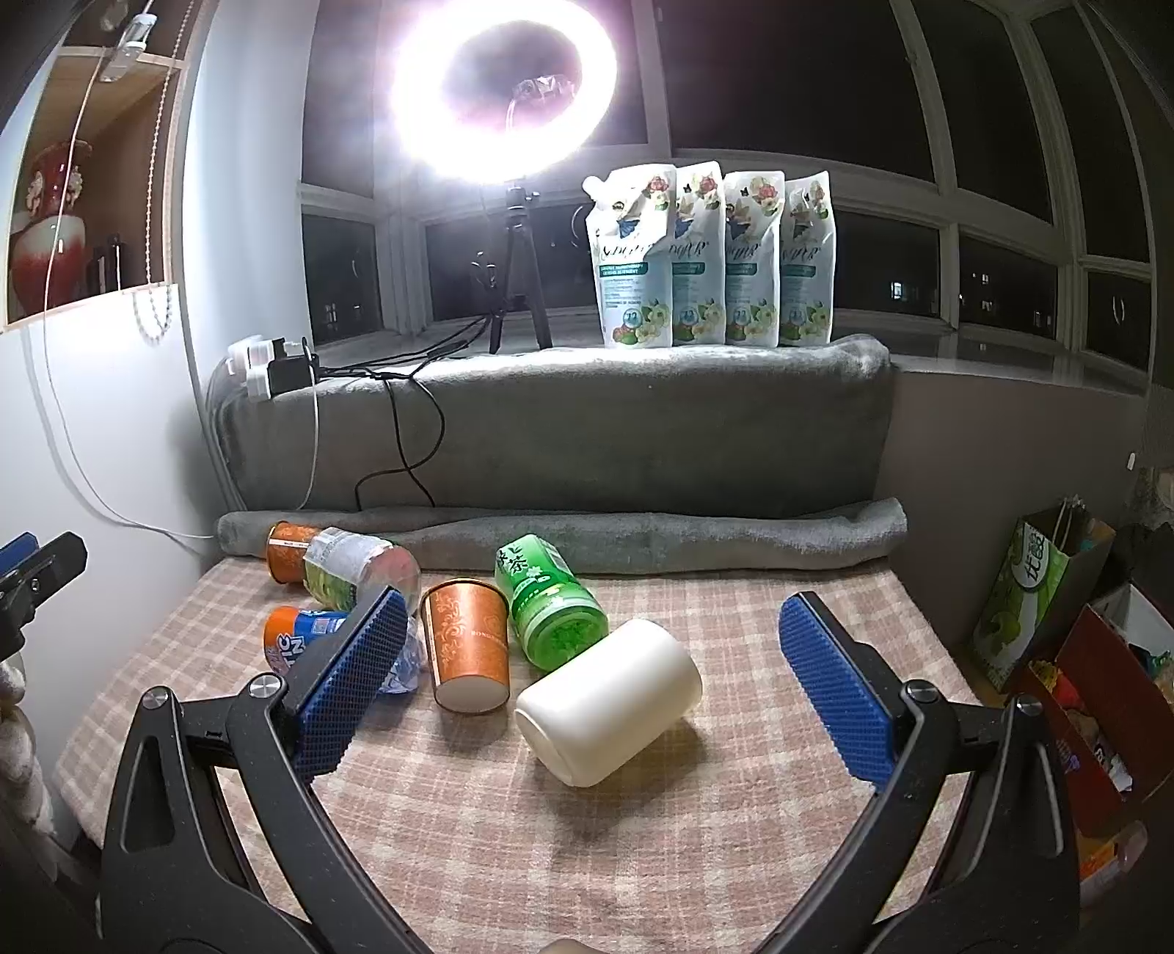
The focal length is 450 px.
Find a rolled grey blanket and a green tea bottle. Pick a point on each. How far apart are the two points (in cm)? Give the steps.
Rolled grey blanket: at (588, 536), depth ≈ 42.2 cm
Green tea bottle: at (551, 602), depth ≈ 30.2 cm
Offset in the image plane ≈ 3.7 cm
Depth offset = 42.2 − 30.2 = 12.0 cm
Total distance = √(offset in the image plane² + depth offset²) = √(3.7² + 12.0²) = 12.6 cm
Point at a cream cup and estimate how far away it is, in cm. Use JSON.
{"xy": [610, 701], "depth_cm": 21.7}
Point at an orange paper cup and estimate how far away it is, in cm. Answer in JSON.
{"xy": [470, 646], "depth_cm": 27.3}
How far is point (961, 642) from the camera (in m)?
0.495
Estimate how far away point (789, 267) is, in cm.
46.7
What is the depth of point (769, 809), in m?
0.187
